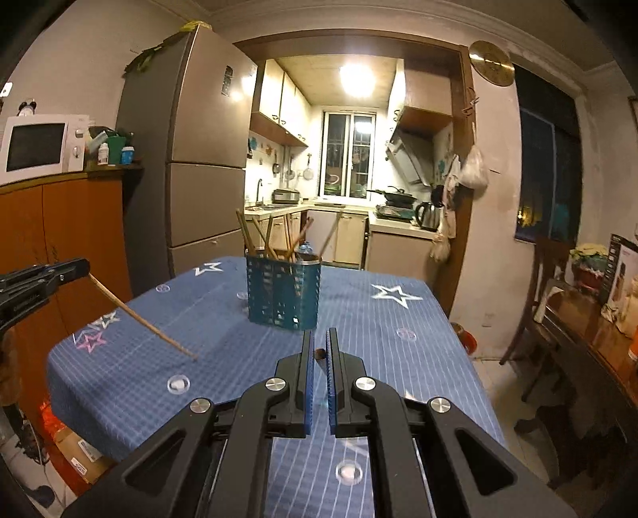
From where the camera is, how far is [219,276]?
71.6cm

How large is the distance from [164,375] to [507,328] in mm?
1932

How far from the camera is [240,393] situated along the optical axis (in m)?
0.292

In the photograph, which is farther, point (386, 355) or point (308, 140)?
point (308, 140)

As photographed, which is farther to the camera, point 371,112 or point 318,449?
point 371,112

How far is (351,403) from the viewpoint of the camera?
69mm

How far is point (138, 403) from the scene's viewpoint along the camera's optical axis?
229mm

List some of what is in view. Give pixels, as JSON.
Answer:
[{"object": "chopstick", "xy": [139, 318]}]

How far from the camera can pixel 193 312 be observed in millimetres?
493

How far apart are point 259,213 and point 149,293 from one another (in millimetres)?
1429

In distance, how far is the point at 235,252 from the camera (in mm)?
1334

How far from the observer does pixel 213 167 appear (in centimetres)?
101.5

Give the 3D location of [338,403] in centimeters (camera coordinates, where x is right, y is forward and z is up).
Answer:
(0.6, 6.8, -4.1)

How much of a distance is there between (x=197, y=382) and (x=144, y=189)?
3.151 ft

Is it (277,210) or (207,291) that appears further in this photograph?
(277,210)

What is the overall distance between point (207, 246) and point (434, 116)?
1716 millimetres

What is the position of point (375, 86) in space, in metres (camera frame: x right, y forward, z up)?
(0.670, 2.188, 2.143)

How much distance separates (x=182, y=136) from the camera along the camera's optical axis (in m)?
0.776
